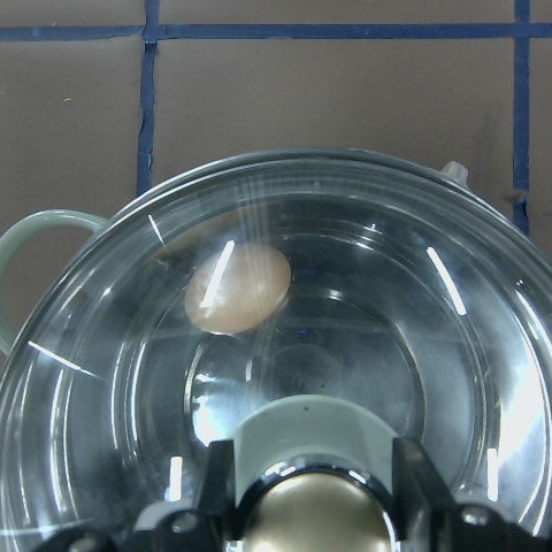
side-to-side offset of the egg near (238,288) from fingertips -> Estimate: 30 mm left.
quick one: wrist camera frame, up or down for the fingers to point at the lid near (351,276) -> Shift up, then it points at the lid.
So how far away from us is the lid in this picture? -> It's roughly 271 mm from the lens.
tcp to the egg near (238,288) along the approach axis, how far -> Looks like 114 mm.
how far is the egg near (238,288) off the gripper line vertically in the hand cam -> It's 42 mm up.
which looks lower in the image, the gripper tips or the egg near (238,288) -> In the image, the gripper tips appear lower than the egg near (238,288).
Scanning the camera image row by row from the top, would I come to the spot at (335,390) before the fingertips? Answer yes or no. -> Yes.
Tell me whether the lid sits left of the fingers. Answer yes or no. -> No.
